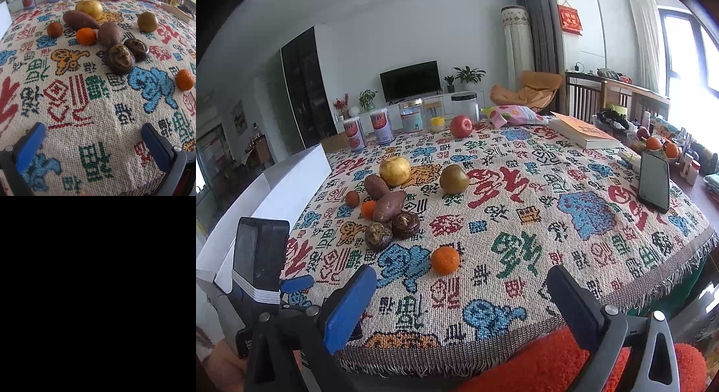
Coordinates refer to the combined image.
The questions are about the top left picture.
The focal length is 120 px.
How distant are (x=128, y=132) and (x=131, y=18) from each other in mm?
294

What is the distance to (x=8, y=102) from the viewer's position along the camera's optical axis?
0.124 metres

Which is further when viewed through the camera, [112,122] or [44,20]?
[44,20]

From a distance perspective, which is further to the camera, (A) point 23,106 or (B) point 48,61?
(B) point 48,61

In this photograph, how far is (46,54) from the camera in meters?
0.169

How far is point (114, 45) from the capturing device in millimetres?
136

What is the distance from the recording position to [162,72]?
0.156 metres

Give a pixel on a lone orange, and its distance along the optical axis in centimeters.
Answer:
[184, 80], 13.0 centimeters

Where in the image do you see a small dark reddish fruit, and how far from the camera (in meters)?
[54,29], 0.174 meters

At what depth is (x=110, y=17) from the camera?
9.69 inches

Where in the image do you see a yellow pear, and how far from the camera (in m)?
(89, 8), 0.190 m

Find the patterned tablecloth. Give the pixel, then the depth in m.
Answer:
[94, 113], 0.123 m

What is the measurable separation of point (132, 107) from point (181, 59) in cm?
16.7

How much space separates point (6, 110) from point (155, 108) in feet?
0.626

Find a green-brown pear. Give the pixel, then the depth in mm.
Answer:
(147,21), 190 mm

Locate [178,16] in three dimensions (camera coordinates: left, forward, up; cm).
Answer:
(-40.2, 34.9, 38.2)

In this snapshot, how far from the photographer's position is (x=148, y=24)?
19.3cm

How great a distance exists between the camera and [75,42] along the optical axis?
0.605ft

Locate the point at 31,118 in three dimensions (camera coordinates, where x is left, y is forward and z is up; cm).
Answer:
(7.6, 11.7, -2.4)

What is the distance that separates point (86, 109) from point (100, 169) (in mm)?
66

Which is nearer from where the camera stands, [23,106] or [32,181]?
[32,181]

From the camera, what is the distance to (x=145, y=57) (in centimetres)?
15.2
